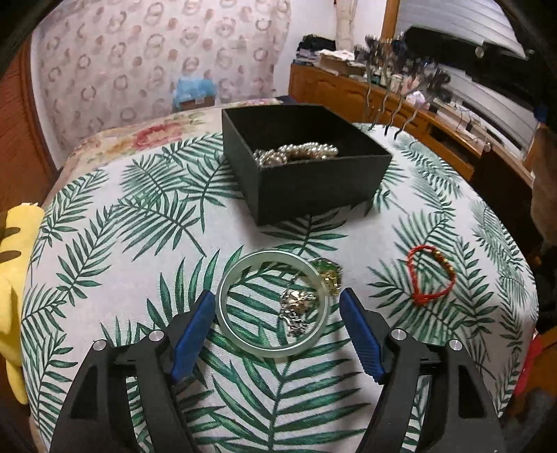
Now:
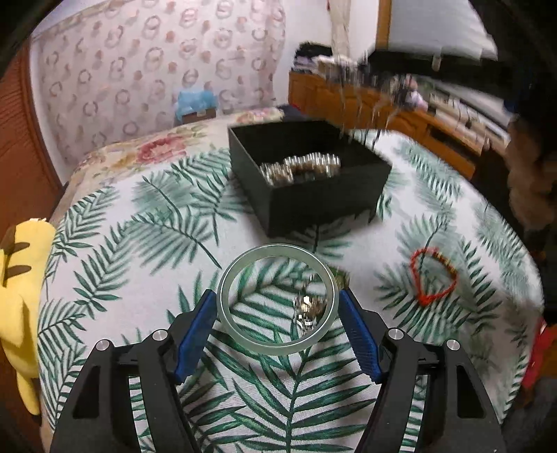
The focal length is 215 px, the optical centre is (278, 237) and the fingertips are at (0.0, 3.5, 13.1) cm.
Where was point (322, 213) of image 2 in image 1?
[316, 202]
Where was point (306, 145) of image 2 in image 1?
[302, 131]
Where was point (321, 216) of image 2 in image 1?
[315, 206]
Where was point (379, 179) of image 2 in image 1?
[378, 170]
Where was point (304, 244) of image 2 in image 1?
[296, 234]
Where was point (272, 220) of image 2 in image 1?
[262, 206]
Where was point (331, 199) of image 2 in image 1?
[326, 188]
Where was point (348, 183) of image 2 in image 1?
[345, 173]
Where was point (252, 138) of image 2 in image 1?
[246, 120]
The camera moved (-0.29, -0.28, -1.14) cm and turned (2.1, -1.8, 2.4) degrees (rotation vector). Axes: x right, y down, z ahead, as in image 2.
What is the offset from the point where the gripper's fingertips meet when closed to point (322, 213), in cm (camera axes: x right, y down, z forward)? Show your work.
In image 1: (316, 202)
Lens distortion: small
With the camera's turn undone = (316, 202) rotated by (-2.1, 1.8, -2.4) degrees = (321, 208)
Parallax in y = 208 - 213 = -5 px, too small to triangulate
Depth ≈ 18.5 cm
Right of the camera = (x - centre x) * depth / focal length = (322 - 278) * 18.5 / 215 = 3.8 cm
Down from the camera = (y - centre y) * depth / focal length = (213 - 237) * 18.5 / 215 = -2.1 cm
Offset = (right, down, depth) - fingertips = (3.8, -2.1, 18.5) - (0.0, 3.5, 13.1) = (3.8, -5.6, 5.4) cm
If I closed now, would that point be between the fingertips? no
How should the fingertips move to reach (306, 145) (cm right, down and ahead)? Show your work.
In image 1: (302, 131)
Lens distortion: small
With the camera's turn undone = (302, 131) rotated by (-2.1, 1.8, -2.4) degrees = (304, 139)
Parallax in y = 139 - 145 = -6 px, too small to triangulate
Depth ≈ 26.1 cm
Right of the camera ≈ 3.6 cm
Down from the camera ≈ -12.1 cm
Offset = (right, down, depth) - fingertips = (3.6, -12.1, 26.1) - (0.0, 3.5, 13.1) = (3.6, -15.6, 13.0) cm
If I closed now, would that point be between the fingertips? no
